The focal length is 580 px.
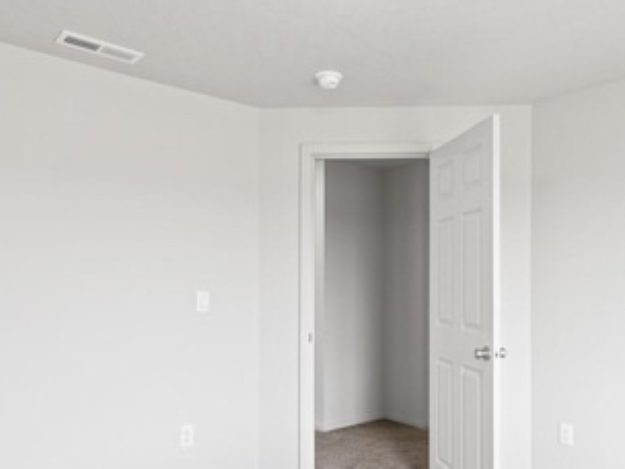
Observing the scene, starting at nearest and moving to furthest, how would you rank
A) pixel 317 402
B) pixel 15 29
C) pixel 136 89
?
pixel 15 29, pixel 136 89, pixel 317 402

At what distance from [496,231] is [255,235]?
4.85ft

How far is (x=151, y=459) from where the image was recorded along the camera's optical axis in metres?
3.04

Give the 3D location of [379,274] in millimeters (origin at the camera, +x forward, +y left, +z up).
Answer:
(5285, -629, -383)

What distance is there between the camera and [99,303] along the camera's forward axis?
2.95 m

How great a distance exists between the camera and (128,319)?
305cm

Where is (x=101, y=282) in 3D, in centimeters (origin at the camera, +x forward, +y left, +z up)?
(297, 103, -25)

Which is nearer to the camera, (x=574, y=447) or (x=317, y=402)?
(x=574, y=447)

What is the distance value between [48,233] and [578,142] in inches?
108

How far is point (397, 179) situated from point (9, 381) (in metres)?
3.50

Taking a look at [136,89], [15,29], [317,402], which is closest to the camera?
[15,29]

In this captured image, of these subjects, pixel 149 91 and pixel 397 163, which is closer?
pixel 149 91

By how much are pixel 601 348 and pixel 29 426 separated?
2845mm

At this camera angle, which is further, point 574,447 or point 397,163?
point 397,163

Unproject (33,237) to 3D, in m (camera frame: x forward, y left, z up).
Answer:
(2.79, 1.26, -0.03)

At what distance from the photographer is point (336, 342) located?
4.96 meters

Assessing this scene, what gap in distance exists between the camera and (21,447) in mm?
2664

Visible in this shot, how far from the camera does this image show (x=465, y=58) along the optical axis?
2772mm

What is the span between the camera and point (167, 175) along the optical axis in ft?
10.6

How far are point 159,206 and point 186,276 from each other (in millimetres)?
400

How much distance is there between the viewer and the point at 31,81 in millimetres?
2844

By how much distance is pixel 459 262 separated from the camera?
10.0 feet

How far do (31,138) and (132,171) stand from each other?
1.56 feet
